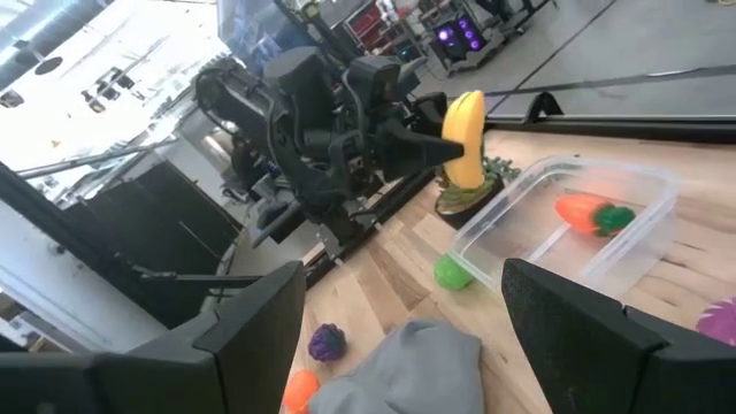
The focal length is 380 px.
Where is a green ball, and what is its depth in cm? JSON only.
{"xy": [453, 277], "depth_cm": 44.8}
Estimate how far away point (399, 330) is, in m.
0.400
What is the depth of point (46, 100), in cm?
344.6
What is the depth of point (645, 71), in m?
2.239
